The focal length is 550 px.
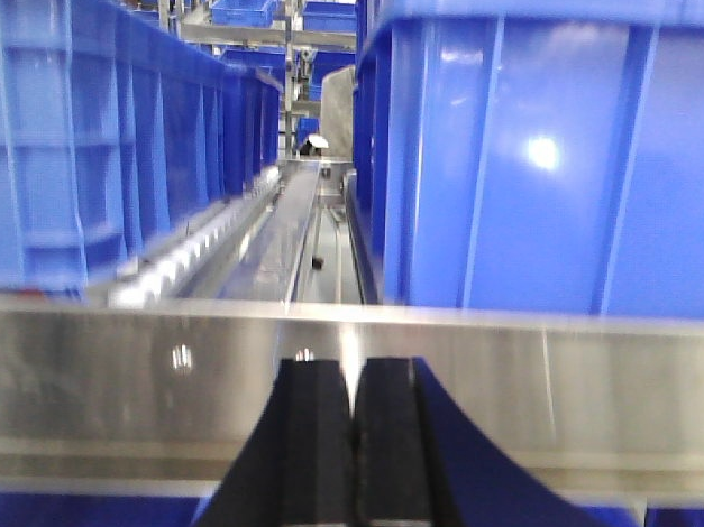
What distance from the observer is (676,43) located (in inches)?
10.11

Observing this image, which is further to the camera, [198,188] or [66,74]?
[198,188]

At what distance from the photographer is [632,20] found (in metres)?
0.248

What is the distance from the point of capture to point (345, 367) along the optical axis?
27.9cm

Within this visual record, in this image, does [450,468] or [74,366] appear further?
[74,366]

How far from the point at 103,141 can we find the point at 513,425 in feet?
0.894

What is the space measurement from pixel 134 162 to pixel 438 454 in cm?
34.0

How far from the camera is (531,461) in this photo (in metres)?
0.280

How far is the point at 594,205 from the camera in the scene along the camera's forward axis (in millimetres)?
280

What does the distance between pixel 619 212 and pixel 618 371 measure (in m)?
0.078

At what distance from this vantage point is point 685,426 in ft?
0.912

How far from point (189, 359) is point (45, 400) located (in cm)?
6.7

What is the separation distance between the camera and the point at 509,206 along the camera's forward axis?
0.919 ft

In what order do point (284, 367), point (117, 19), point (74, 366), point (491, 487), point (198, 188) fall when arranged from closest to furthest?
point (491, 487)
point (284, 367)
point (74, 366)
point (117, 19)
point (198, 188)

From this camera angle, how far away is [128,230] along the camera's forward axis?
0.368 metres

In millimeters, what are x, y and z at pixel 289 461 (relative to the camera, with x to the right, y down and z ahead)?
(-9, 30, 84)

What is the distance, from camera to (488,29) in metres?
0.256

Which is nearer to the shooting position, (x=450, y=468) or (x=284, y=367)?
(x=450, y=468)

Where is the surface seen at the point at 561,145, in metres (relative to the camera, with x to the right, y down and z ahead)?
(0.103, -0.058, 0.272)

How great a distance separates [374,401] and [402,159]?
0.692 ft

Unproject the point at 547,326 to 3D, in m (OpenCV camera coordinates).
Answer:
(0.091, 0.030, 0.263)

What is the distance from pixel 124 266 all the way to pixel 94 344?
4.93 inches

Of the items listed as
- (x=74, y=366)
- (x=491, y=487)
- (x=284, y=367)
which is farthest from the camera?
(x=74, y=366)
